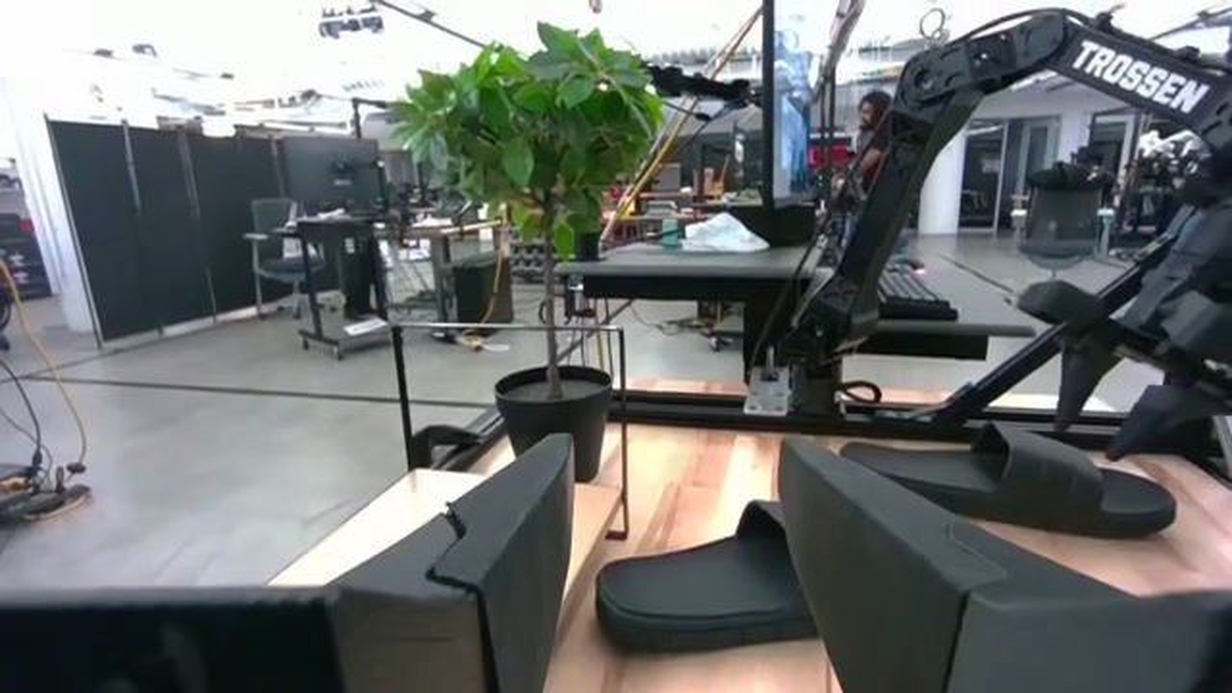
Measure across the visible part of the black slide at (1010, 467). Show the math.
Actual span ≈ 8.2 cm
Opposite edges: (1001, 520), (1017, 431)
Apparent span = sqrt((1017 - 1001)^2 + (520 - 431)^2) = 90 px
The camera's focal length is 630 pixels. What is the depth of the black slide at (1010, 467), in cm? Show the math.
Distance = focal length * actual span / apparent span = 630 * 8.2 / 90 = 57.4 cm
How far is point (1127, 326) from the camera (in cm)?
47.6
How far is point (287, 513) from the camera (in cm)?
243.0
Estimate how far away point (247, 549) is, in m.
2.206
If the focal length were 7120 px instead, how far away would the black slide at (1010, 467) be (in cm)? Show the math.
Distance = focal length * actual span / apparent span = 7120 * 8.2 / 90 = 648.7 cm
